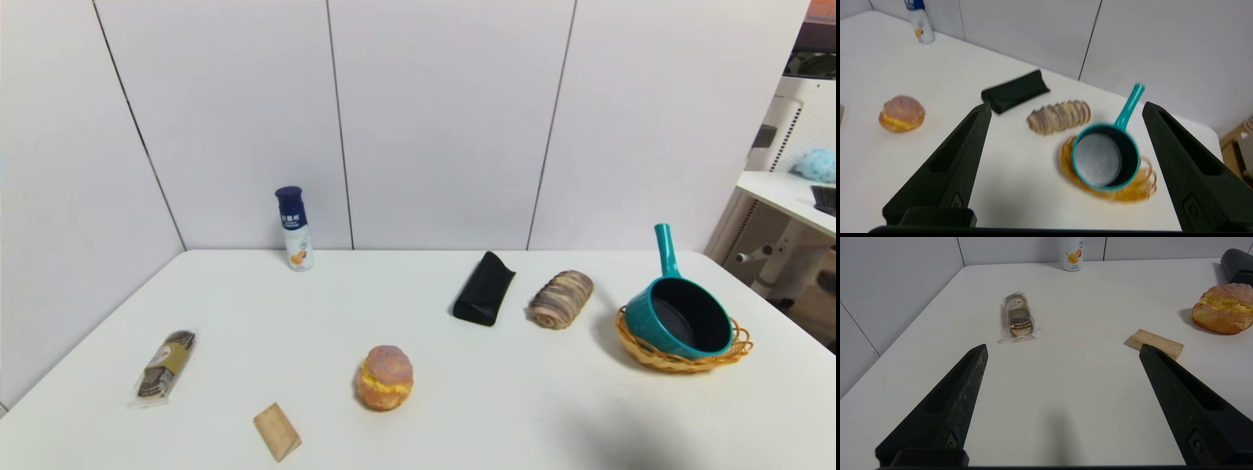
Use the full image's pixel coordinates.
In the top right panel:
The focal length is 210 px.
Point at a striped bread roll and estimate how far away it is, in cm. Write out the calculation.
Pixel: (1059, 116)
Endpoints: (1028, 125), (1090, 109)
Apparent size = √((1090 − 1028)² + (125 − 109)²) = 64 px
Real size ≈ 15.3 cm
Depth = focal length × real size / apparent size = 210 × 15.3 / 64 = 50.2 cm
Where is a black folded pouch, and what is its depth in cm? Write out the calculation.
Pixel: (1015, 90)
Endpoints: (1009, 81), (1020, 103)
Apparent size = √((1020 − 1009)² + (103 − 81)²) = 25 px
Real size ≈ 6.6 cm
Depth = focal length × real size / apparent size = 210 × 6.6 / 25 = 55.4 cm
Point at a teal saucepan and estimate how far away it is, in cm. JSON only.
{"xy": [1104, 160], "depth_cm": 39.0}
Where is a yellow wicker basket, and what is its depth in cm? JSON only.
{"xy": [1140, 187], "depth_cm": 37.7}
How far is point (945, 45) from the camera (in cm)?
67.8
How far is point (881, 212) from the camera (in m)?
0.340
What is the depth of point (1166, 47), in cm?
47.1
